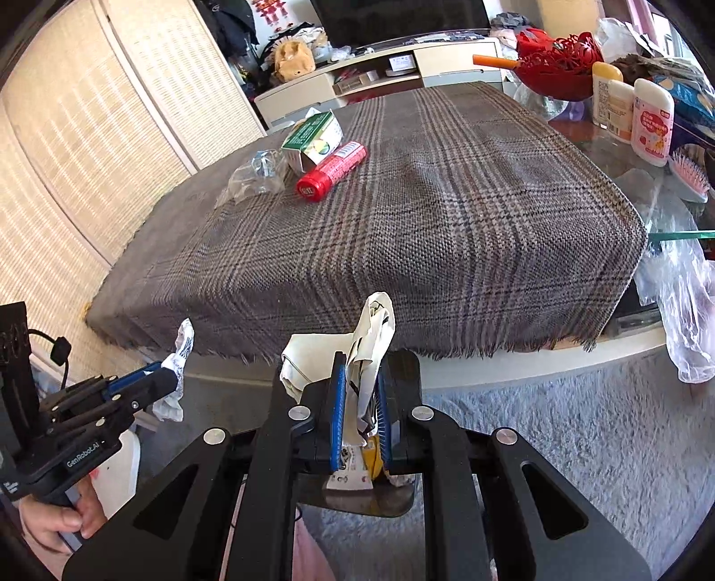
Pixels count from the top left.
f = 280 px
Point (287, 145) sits 0.262m from the camera.
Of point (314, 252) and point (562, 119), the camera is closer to point (314, 252).
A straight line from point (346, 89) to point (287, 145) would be 1.437m long.
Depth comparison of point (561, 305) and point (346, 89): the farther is point (346, 89).
